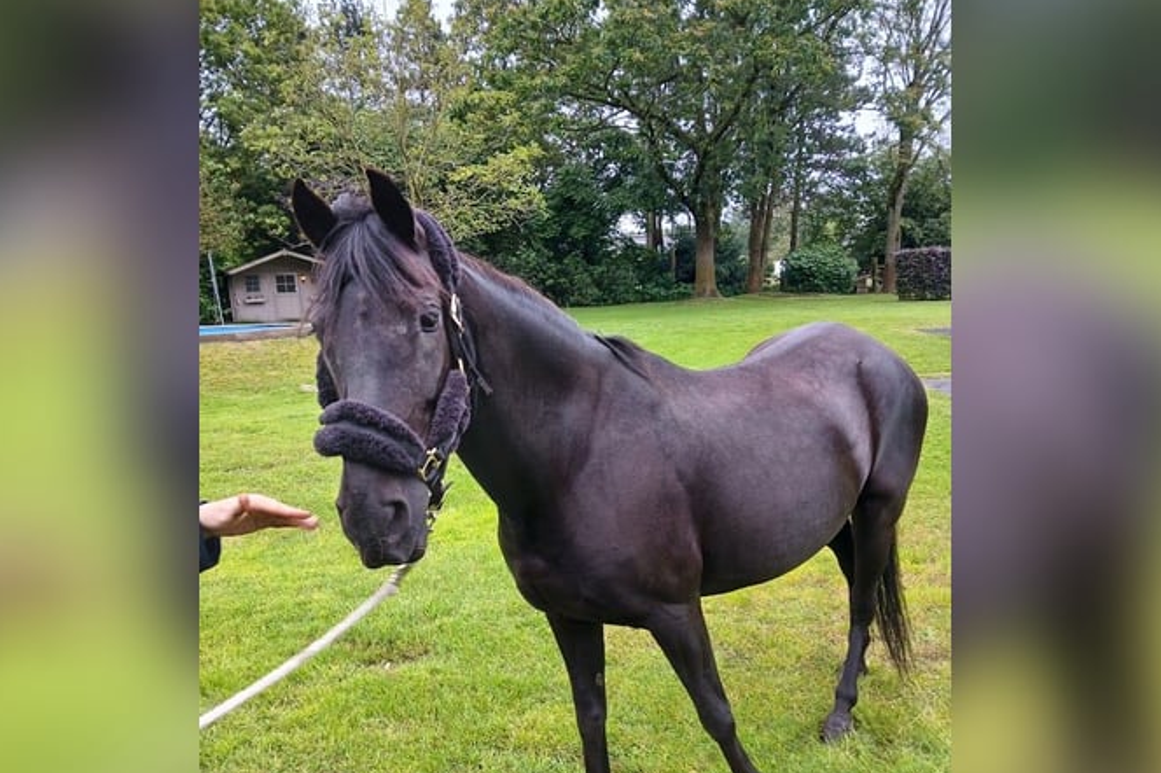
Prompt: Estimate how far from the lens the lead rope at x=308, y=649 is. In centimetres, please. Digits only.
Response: 148.8

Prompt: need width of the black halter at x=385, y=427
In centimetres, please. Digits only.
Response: 28.5

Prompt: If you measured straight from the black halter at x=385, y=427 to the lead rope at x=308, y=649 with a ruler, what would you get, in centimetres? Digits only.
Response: 42.6

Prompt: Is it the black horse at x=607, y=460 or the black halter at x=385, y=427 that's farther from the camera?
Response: black horse

